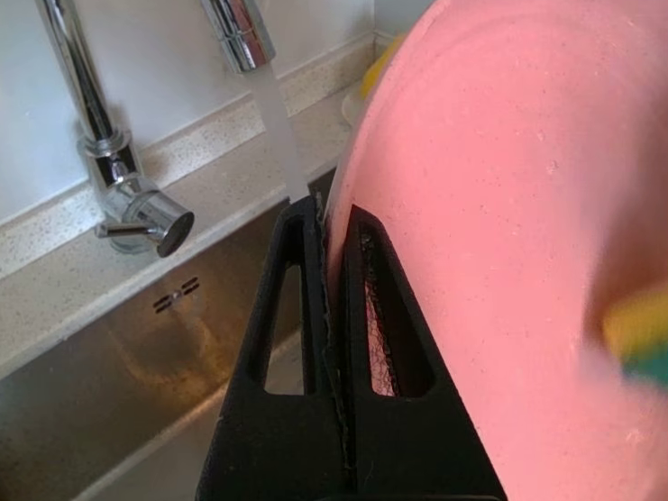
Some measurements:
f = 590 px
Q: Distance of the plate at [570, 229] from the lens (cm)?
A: approx. 20.3 centimeters
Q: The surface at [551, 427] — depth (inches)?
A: approx. 7.8 inches
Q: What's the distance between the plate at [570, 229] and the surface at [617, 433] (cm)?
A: approx. 7.4 centimeters
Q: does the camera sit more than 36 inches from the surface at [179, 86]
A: no
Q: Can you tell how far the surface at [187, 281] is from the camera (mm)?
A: approx. 531 millimeters
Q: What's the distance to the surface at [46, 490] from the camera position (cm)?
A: approx. 52.1 centimeters
